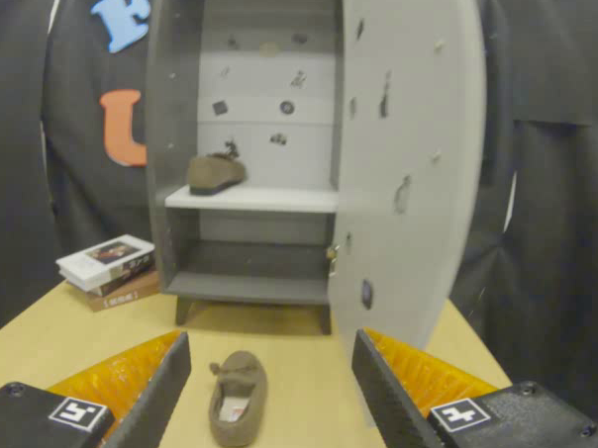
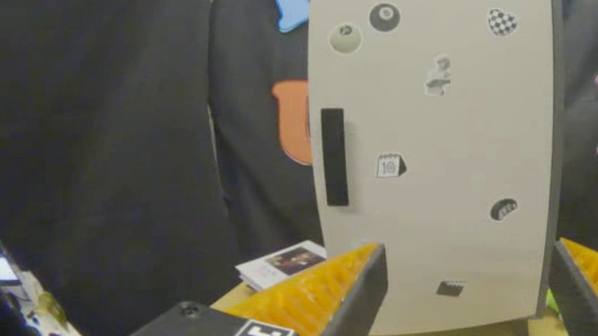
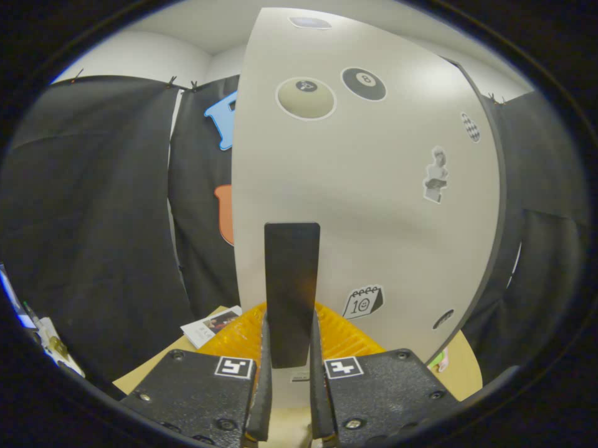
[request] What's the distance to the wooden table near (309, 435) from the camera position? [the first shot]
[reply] The depth at the wooden table near (309, 435) is 38.5 centimetres.
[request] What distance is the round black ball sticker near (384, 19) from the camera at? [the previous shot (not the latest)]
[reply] From the lens, the round black ball sticker near (384, 19) is about 42.9 centimetres away.
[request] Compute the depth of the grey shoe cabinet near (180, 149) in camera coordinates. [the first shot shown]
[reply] Along the camera's viewing axis, the grey shoe cabinet near (180, 149) is 67.0 centimetres out.
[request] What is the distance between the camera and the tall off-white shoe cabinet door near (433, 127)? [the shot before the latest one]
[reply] The tall off-white shoe cabinet door near (433, 127) has a depth from the camera of 45.8 centimetres.
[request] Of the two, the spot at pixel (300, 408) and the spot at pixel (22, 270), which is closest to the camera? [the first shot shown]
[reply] From the camera's viewpoint, the closer of the spot at pixel (300, 408) and the spot at pixel (22, 270) is the spot at pixel (300, 408).
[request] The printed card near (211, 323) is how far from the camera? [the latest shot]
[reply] The printed card near (211, 323) appears at a camera distance of 57.0 centimetres.
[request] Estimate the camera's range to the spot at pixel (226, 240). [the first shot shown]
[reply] The distance between the lens and the spot at pixel (226, 240) is 90.4 centimetres.
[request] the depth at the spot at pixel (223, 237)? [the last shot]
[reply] The spot at pixel (223, 237) lies at roughly 84.5 centimetres from the camera.
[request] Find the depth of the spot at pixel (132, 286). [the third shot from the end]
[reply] From where the picture was taken, the spot at pixel (132, 286) is about 75.5 centimetres away.
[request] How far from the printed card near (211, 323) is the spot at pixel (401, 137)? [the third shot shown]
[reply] In the real scene, the spot at pixel (401, 137) and the printed card near (211, 323) are separated by 74.9 centimetres, point to point.
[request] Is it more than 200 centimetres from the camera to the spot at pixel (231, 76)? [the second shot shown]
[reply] Nope
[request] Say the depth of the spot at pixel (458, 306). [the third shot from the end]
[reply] The spot at pixel (458, 306) sits 130.6 centimetres from the camera.
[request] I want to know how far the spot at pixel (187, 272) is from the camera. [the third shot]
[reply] From the lens, the spot at pixel (187, 272) is about 93.1 centimetres away.
